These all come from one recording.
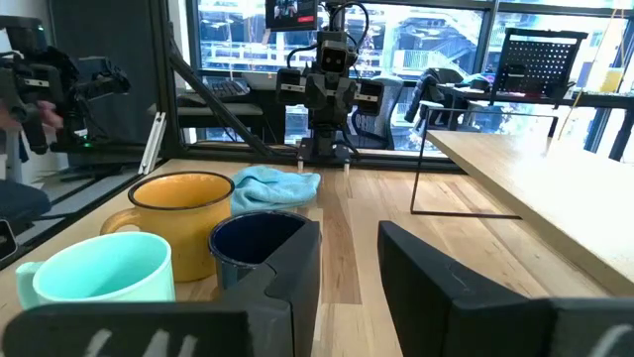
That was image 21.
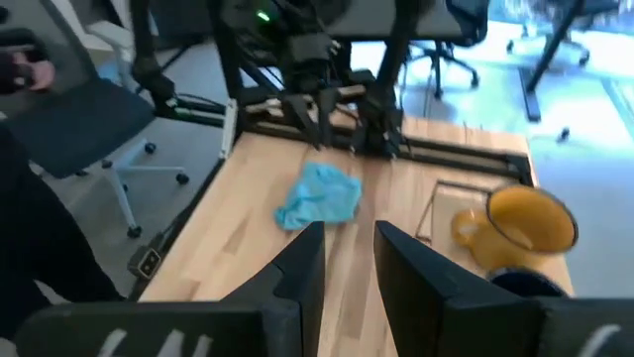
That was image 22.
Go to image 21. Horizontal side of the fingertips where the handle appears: left
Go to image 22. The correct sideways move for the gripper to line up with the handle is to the right.
